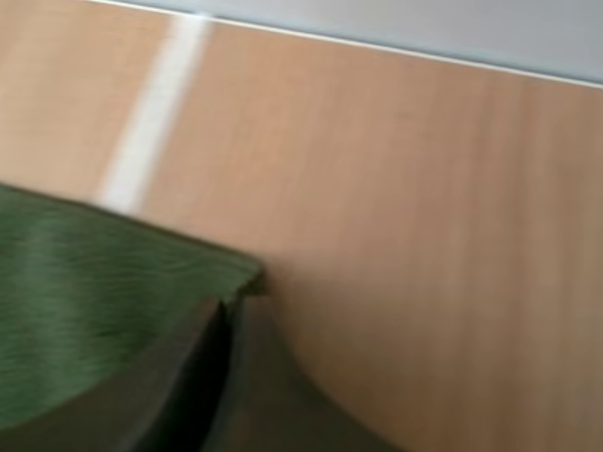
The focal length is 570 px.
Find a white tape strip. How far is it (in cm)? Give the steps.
Position in the image: (155, 111)
Edge pixels: (114, 210), (192, 14)
Size in the image = sqrt((192 - 114)^2 + (210 - 14)^2) = 211 px
Physical size: about 6.5 cm
Depth = focal length * physical size / size in the image = 570 * 6.5 / 211 = 17.6 cm
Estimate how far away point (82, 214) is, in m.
0.162
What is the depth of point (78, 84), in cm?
17.8
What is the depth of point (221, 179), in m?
0.158
